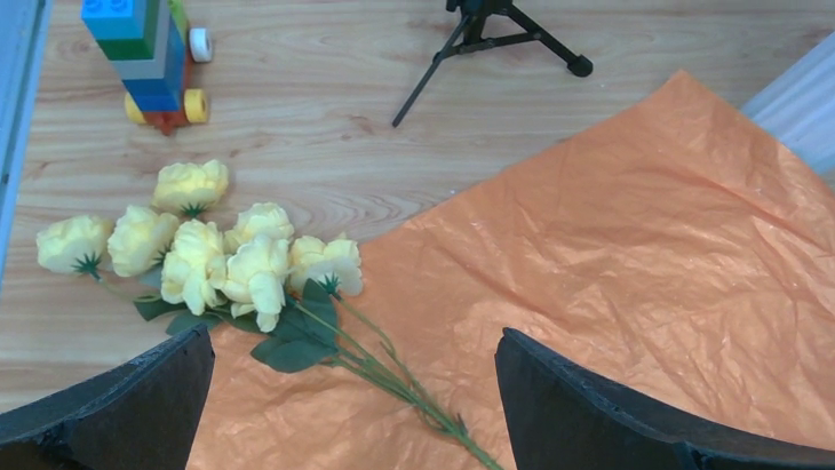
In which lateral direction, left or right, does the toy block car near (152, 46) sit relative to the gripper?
Left

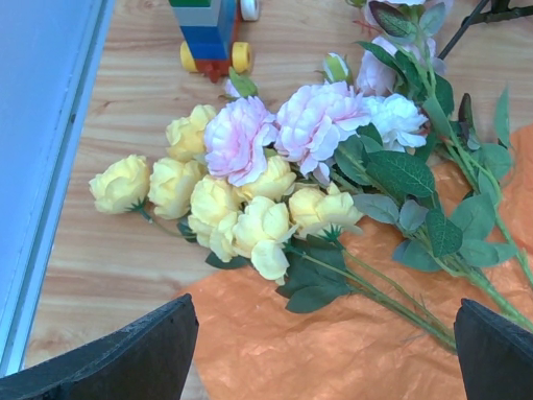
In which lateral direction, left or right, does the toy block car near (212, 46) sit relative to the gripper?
Left

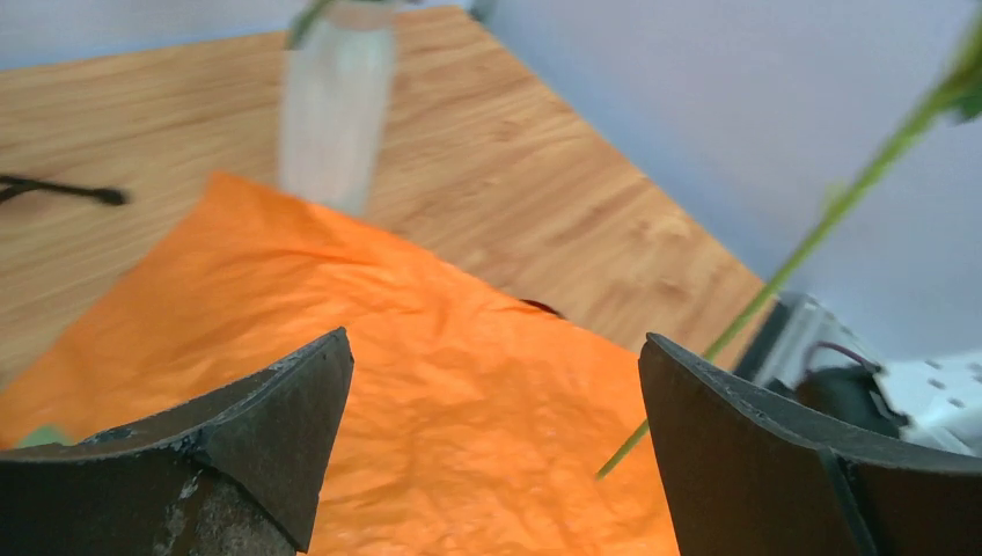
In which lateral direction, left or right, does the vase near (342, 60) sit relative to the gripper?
Left

